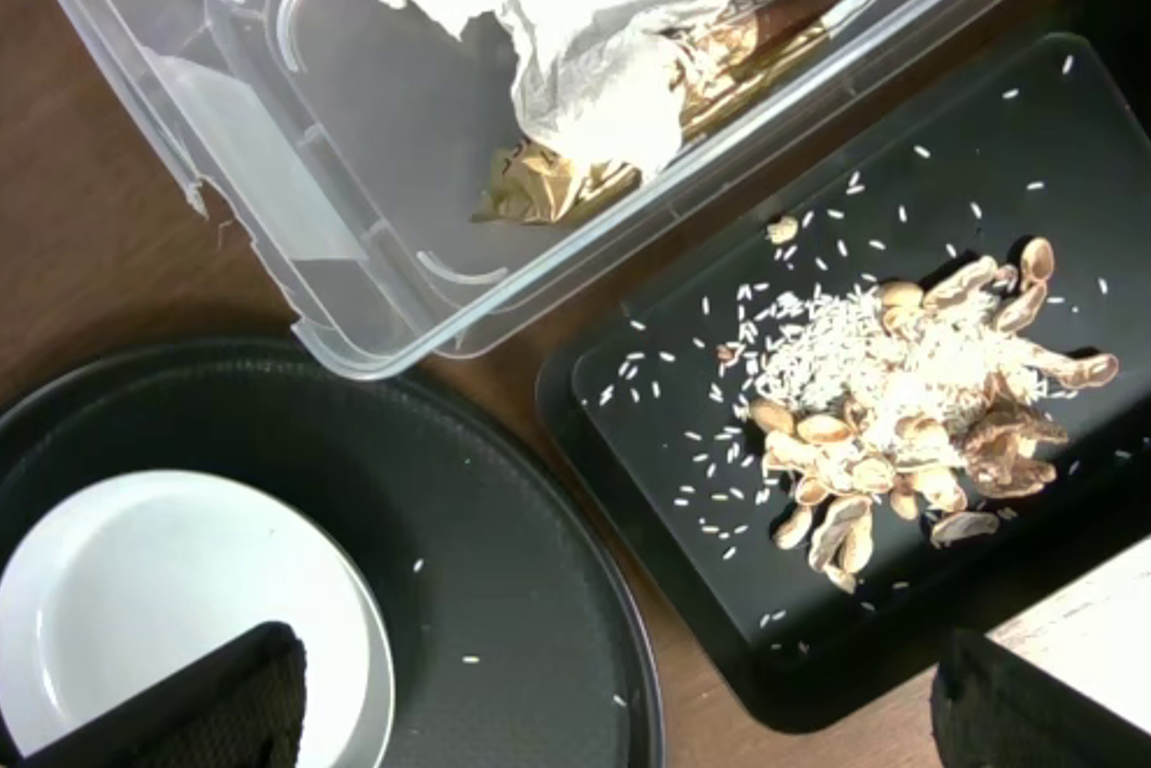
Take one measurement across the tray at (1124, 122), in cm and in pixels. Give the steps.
True size ≈ 19.4 cm
Edge pixels: (832, 154), (1081, 569)
Size in the image = √((1081 − 832)² + (569 − 154)²) = 484 px
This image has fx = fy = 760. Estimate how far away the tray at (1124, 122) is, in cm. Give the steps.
Distance from the camera = focal length × true size ÷ size in the image = 760 × 19.4 ÷ 484 = 30.5 cm
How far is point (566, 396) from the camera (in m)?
0.326
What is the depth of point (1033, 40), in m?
0.298
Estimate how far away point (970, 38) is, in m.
0.299
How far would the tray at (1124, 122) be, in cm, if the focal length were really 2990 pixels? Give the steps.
Distance from the camera = focal length × true size ÷ size in the image = 2990 × 19.4 ÷ 484 = 119.8 cm
